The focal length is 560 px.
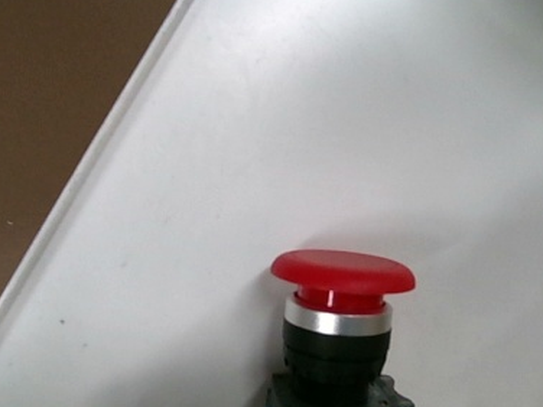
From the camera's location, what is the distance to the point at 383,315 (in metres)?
0.145

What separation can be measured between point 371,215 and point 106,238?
0.079 m

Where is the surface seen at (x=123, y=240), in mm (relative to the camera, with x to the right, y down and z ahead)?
(-43, 11, 163)

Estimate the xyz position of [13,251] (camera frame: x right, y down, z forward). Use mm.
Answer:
(-142, 27, 310)

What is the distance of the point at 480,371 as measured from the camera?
176 mm

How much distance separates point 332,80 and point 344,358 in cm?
8.0

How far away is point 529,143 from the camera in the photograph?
174mm

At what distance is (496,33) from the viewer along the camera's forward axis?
0.562 ft

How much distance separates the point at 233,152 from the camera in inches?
6.49

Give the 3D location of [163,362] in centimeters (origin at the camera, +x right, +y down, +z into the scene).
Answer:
(-3.3, 4.8, 16.7)

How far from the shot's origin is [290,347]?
0.148 m

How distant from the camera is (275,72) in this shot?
0.165 m

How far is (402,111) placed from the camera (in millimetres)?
169

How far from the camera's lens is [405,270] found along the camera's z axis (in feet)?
0.504

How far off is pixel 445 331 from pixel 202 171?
91mm

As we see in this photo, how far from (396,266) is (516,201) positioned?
49mm

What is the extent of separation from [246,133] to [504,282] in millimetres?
94

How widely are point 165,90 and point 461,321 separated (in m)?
0.115
